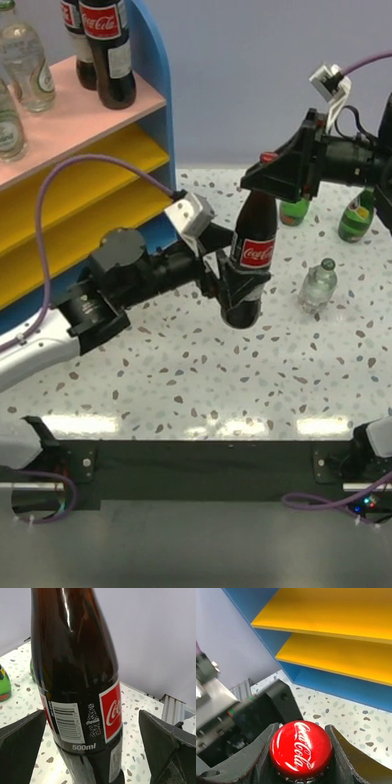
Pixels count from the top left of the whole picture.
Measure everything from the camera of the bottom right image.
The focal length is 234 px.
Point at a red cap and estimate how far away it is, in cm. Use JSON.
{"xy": [301, 750], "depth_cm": 9.7}
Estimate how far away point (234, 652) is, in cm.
83.2
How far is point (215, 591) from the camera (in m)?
0.663
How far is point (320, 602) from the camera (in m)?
0.536
